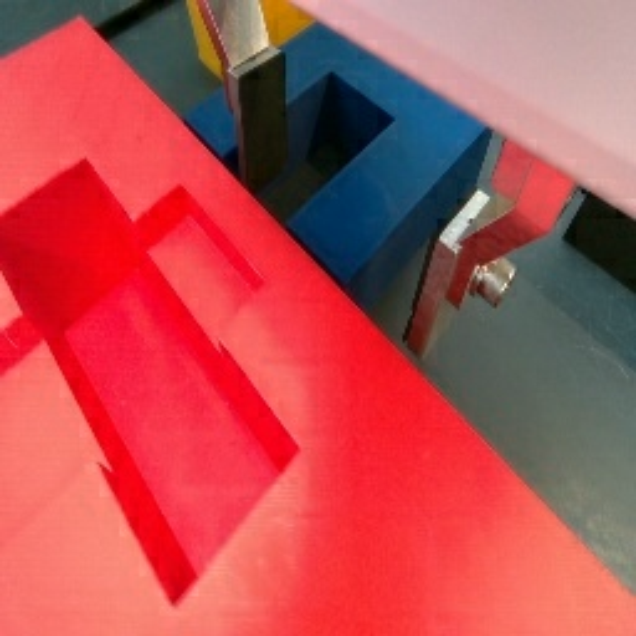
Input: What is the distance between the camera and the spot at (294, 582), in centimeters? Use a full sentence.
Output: Along the camera's viewing axis, the spot at (294, 582) is 7.5cm out.
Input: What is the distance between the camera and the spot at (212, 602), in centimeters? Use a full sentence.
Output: Along the camera's viewing axis, the spot at (212, 602) is 7.4cm out.
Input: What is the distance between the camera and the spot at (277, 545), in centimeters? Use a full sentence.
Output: Along the camera's viewing axis, the spot at (277, 545) is 7.8cm out.
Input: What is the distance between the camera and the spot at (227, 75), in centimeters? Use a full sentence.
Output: Along the camera's viewing axis, the spot at (227, 75) is 14.6cm out.
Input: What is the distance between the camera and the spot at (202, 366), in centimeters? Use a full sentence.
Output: Along the camera's viewing axis, the spot at (202, 366) is 14.5cm out.
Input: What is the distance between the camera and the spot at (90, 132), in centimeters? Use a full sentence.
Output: Along the camera's viewing axis, the spot at (90, 132) is 13.2cm out.
